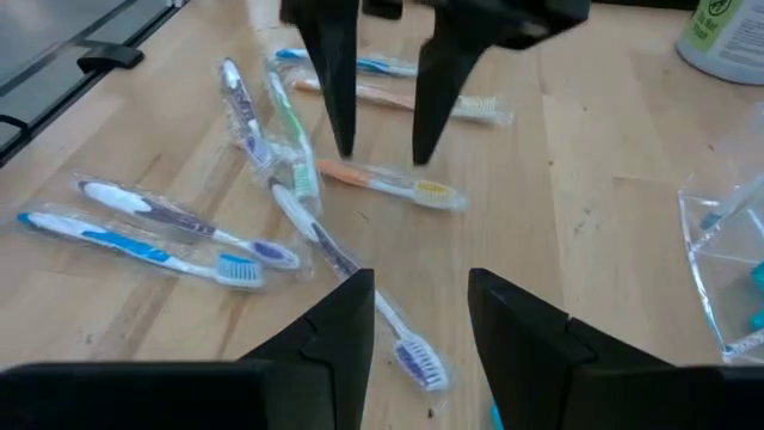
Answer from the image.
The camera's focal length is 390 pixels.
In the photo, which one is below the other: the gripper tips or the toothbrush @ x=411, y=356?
the toothbrush @ x=411, y=356
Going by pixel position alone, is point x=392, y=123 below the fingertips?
no
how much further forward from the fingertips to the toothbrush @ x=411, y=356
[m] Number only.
0.06
